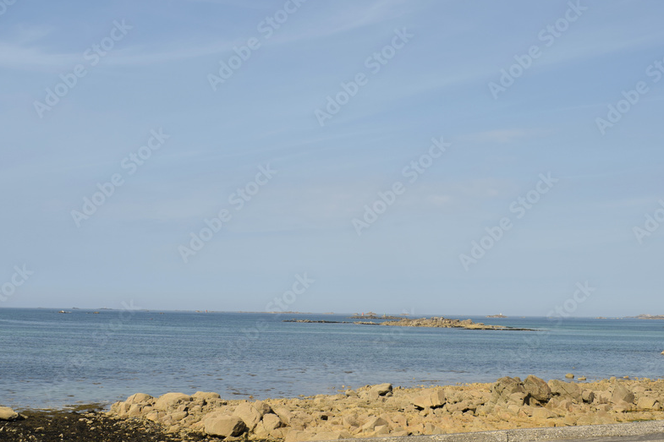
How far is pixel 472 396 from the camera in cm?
2031

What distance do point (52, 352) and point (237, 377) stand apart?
890 inches

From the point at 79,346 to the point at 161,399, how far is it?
44.0 meters

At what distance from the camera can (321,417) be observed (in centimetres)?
1810

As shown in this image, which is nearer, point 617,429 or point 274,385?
point 617,429

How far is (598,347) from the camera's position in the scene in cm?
7498

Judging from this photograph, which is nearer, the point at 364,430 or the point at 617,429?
the point at 617,429

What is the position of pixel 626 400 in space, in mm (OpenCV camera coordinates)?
(8870, 5418, 20049)

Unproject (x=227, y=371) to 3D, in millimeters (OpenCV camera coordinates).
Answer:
(-6022, 8708, 37357)

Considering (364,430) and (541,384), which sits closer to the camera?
(364,430)

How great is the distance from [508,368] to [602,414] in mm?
29385

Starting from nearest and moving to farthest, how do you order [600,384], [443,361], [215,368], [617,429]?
[617,429] → [600,384] → [215,368] → [443,361]

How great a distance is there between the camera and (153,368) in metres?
38.3

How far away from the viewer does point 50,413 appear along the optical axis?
67.9 feet

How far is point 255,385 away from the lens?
99.4 feet

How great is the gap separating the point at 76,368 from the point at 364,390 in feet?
66.8

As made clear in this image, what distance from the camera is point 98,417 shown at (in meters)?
20.3

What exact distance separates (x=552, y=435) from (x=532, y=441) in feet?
1.64

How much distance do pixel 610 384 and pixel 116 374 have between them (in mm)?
23999

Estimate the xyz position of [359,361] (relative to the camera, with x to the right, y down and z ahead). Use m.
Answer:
(2.07, 10.55, 48.92)

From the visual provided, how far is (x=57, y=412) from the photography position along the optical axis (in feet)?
68.8

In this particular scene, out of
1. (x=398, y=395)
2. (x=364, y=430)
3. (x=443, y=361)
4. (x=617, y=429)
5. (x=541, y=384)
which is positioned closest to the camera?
(x=617, y=429)

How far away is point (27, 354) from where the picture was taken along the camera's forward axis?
47.3 metres
